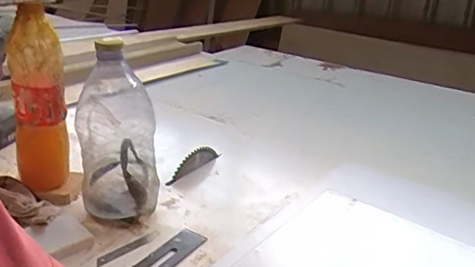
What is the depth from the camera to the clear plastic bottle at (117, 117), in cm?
69.7
